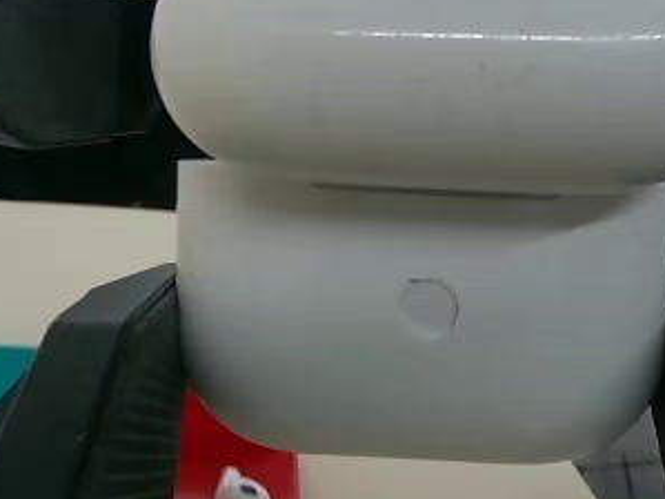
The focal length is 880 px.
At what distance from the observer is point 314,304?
0.277 ft

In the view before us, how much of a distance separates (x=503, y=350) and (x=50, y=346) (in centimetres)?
4.1

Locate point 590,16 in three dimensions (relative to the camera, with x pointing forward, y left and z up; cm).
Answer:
(7.4, -2.2, 2.0)

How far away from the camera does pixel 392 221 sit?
3.30 inches

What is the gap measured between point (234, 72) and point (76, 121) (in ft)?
0.235

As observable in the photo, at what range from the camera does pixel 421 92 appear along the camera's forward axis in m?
0.074

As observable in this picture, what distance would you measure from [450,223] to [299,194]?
0.58 inches

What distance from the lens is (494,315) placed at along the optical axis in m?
0.083

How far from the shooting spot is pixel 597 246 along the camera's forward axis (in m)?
0.082

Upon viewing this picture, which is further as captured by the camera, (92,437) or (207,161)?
(207,161)

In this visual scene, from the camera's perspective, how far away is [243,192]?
86 millimetres

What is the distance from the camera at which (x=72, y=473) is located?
63 mm

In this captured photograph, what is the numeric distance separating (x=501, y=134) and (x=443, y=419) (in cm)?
2.9

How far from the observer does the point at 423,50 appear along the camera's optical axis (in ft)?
0.241

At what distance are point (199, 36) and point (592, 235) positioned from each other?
0.133ft

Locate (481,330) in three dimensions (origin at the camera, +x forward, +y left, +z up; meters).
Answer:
(0.084, -0.014, -0.008)

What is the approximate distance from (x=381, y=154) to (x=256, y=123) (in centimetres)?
1.1

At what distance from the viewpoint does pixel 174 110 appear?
0.081m

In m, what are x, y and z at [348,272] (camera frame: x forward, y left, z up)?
(0.084, -0.002, -0.002)

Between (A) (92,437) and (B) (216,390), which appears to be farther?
(B) (216,390)
